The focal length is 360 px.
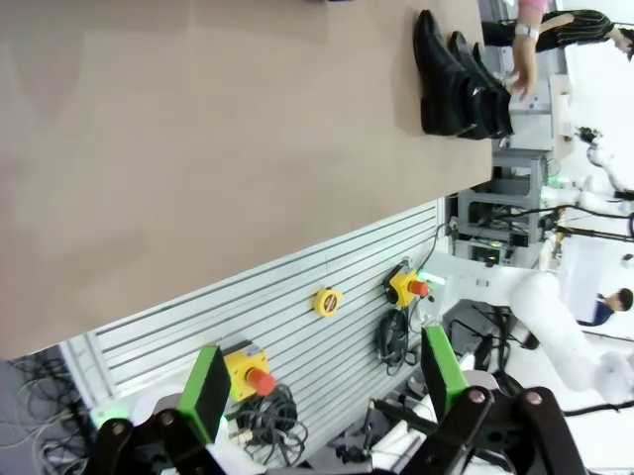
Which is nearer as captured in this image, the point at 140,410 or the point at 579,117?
the point at 140,410

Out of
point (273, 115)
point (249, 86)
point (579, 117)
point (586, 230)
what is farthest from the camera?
point (579, 117)

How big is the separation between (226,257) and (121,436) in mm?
346

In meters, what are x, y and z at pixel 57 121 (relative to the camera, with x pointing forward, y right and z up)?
(0.263, -0.246, 0.116)

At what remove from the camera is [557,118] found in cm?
195.3

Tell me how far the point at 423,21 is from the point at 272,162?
1.512 feet

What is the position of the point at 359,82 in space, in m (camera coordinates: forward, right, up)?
(0.540, 0.067, 0.260)

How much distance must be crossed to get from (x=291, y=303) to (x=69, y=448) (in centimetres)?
127.0

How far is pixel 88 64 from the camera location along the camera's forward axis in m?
0.271

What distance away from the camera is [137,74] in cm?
30.9

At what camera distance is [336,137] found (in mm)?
525

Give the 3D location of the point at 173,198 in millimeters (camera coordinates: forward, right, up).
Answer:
(368, -156, 49)

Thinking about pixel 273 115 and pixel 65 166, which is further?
pixel 273 115

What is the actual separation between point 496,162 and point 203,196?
2.646m

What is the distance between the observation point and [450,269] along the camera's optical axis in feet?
3.180

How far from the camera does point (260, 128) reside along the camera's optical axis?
429 millimetres

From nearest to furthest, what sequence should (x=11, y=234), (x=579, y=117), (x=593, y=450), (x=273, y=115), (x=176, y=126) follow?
(x=11, y=234)
(x=176, y=126)
(x=273, y=115)
(x=593, y=450)
(x=579, y=117)

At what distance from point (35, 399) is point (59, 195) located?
1267mm

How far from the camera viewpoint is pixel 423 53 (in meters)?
0.625

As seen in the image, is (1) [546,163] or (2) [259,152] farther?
(1) [546,163]

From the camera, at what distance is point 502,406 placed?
9.9cm

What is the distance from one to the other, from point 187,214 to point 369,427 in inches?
30.03

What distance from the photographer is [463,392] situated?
0.332 ft
